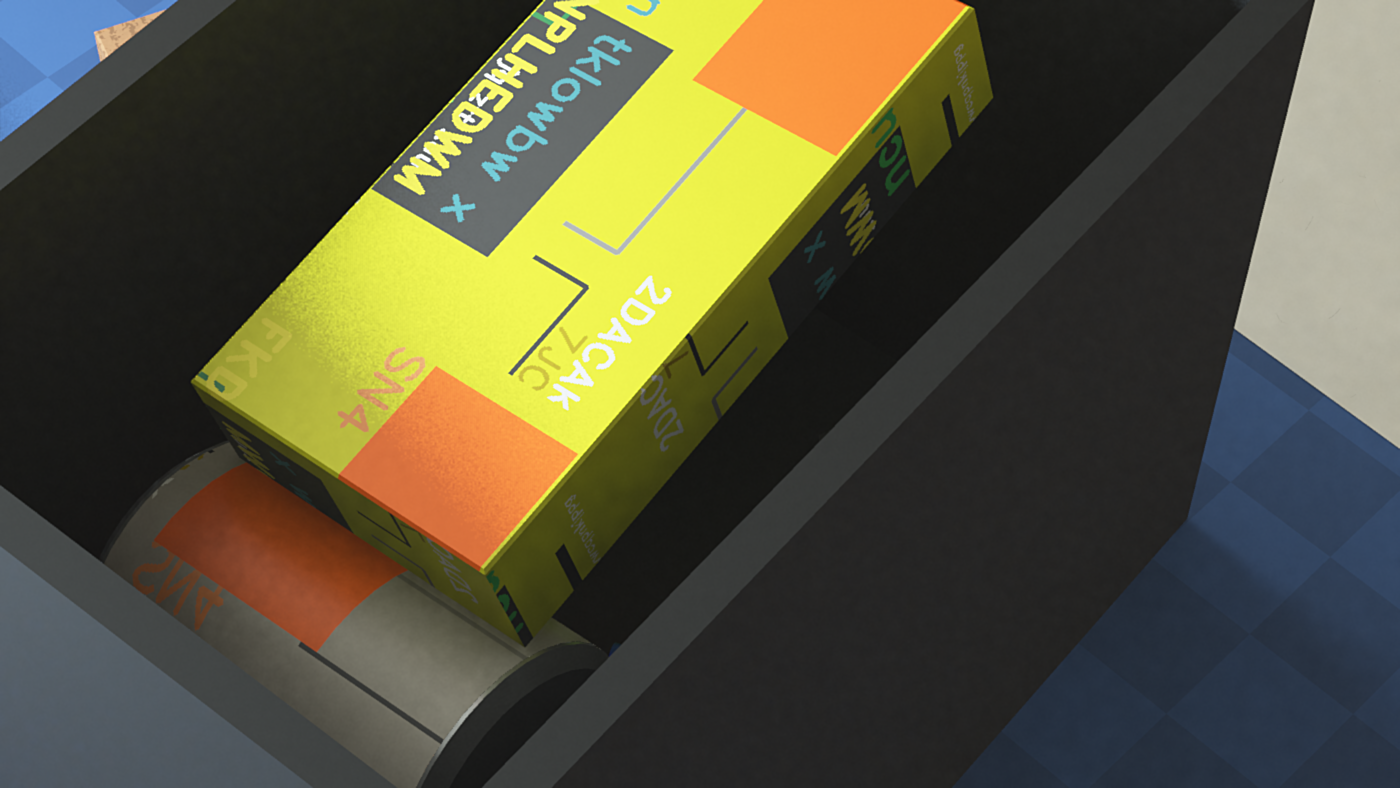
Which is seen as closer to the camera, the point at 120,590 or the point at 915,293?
the point at 120,590

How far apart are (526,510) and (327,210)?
17.0 cm

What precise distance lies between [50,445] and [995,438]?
22.9 centimetres

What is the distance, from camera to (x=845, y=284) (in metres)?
0.921

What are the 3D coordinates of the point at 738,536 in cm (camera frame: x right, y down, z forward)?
(0.8, 2.9, 63.3)

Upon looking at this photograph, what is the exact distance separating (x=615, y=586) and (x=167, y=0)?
10.67 inches

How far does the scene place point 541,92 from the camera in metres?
0.720

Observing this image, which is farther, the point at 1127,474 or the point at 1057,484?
the point at 1127,474

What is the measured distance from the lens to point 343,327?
2.282 ft

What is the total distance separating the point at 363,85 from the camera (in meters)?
0.784

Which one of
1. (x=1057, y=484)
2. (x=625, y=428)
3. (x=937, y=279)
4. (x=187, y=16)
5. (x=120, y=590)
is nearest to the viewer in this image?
(x=120, y=590)

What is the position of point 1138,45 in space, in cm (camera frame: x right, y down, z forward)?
(10.7, -8.5, 76.2)

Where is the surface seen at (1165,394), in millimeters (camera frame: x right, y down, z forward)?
(120, 0, 808)

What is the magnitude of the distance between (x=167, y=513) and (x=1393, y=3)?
1.317 meters

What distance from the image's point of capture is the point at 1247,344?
3.080 feet

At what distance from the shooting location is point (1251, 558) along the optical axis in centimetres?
89.4

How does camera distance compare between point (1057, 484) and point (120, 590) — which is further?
point (1057, 484)

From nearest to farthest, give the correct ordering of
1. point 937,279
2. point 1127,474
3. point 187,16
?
1. point 187,16
2. point 1127,474
3. point 937,279

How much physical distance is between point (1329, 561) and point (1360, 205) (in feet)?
3.064

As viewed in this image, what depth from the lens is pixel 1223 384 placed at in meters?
0.930

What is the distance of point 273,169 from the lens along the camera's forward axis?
771 mm

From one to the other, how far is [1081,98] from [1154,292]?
0.218ft

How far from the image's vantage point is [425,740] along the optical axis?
66.9 centimetres
